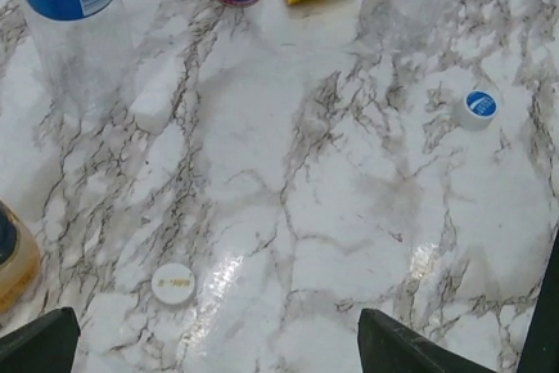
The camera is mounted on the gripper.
From the camera's view, which way would the white cap at column 478, row 109 have to be slid to move it away from the gripper, left or right?
right
If the white cap at column 478, row 109 were pushed sideways toward the image's middle, would it go left or right?
left
